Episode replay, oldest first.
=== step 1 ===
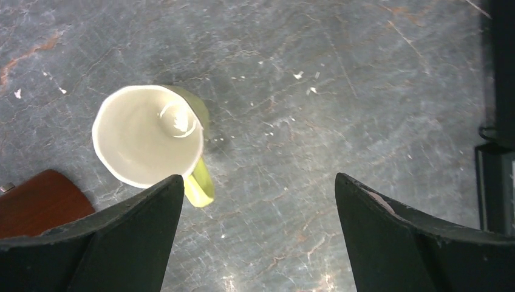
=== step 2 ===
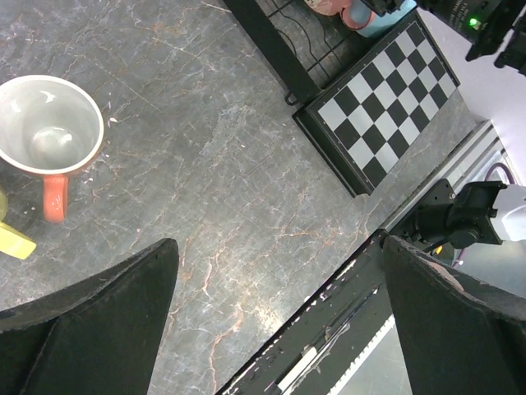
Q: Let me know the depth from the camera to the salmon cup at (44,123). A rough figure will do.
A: around 35 centimeters
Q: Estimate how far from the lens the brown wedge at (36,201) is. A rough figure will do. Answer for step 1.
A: around 27 centimeters
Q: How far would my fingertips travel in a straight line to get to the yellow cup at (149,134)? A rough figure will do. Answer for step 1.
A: around 17 centimeters
